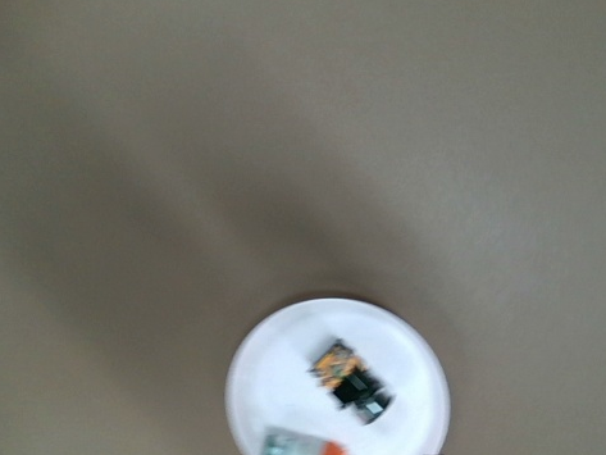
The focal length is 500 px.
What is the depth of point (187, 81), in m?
0.417
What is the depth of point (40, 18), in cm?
43.0
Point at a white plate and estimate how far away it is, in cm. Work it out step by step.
Pixel: (272, 391)
Edges: (226, 403), (449, 403)
Size in the image = 449 - 226 = 223 px
True size ≈ 19.0 cm
Distance = focal length × true size / size in the image = 500 × 19.0 / 223 = 42.6 cm
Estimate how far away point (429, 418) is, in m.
0.416
